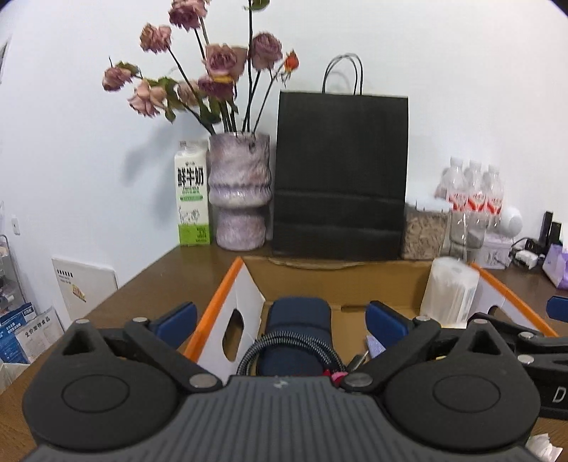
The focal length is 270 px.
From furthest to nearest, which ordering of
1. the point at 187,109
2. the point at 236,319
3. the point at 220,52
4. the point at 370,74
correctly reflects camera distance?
1. the point at 370,74
2. the point at 187,109
3. the point at 220,52
4. the point at 236,319

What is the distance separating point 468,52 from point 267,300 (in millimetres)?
772

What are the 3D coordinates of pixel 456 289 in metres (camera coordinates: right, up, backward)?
(0.203, -0.060, -0.258)

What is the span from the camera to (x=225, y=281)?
26.9 centimetres

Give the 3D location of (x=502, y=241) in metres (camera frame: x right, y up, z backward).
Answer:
(0.508, -0.009, -0.454)

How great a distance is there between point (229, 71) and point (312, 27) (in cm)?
30.5

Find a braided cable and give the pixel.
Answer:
(285,340)

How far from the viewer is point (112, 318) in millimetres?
302

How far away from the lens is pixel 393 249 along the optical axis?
0.507 meters

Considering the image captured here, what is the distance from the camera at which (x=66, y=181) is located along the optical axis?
0.722m

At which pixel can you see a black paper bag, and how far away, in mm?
(341, 177), 493 mm

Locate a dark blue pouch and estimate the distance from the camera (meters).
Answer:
(298, 320), 0.274 meters

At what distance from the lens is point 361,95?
44.3cm

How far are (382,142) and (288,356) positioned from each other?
414mm

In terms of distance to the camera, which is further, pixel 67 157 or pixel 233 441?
pixel 67 157

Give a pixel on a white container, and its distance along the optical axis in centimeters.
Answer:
(449, 295), 26.7 centimeters

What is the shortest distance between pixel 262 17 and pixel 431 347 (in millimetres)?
732

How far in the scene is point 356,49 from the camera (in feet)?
1.631

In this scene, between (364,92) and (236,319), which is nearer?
(236,319)

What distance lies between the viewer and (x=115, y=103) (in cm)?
61.6

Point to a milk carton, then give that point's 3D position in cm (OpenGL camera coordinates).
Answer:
[192, 199], at (-19.9, 8.5, -56.2)

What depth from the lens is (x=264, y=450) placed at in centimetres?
3.7
